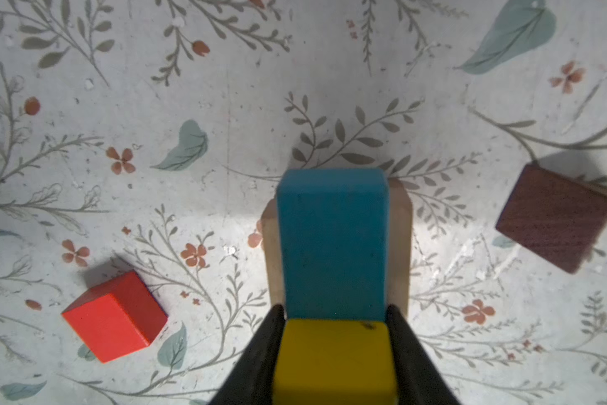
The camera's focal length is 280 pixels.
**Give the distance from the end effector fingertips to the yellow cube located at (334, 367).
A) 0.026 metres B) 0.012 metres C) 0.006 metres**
A

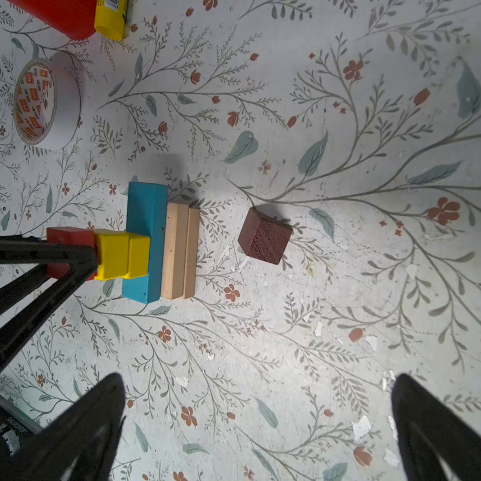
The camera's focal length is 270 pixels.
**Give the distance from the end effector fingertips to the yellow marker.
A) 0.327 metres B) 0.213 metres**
A

